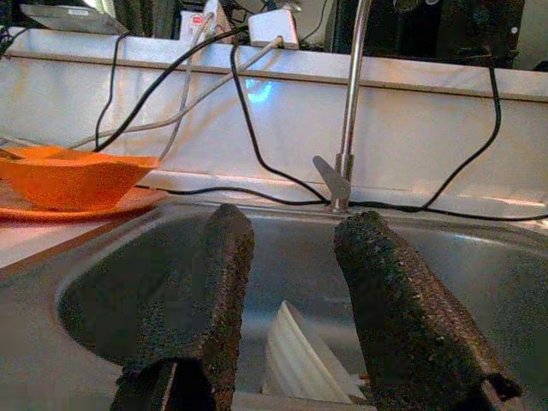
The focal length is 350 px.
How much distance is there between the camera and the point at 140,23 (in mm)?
554

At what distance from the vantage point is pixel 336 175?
48.2 centimetres

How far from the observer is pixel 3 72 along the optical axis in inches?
21.48

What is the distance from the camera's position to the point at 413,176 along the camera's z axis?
57.5 centimetres

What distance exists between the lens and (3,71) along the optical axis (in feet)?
1.789

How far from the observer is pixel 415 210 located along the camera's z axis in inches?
22.09

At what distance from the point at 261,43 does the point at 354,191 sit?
0.272 m

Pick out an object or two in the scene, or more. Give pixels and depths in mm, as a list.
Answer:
- white dish [303, 365]: 275 mm

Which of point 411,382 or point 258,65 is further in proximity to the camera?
point 258,65

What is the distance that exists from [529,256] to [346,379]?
0.312 m

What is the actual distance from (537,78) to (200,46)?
0.520 m

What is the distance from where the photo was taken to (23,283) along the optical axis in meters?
0.202

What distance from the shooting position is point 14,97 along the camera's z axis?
1.812 feet

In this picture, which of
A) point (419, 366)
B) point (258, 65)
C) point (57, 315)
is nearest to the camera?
point (419, 366)

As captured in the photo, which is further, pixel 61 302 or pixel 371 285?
pixel 61 302

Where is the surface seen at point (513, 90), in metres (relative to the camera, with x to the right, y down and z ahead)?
(0.375, -0.172, 0.538)

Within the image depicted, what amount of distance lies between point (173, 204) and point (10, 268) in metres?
0.254

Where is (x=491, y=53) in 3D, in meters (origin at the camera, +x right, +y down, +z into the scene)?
(0.340, -0.229, 0.537)
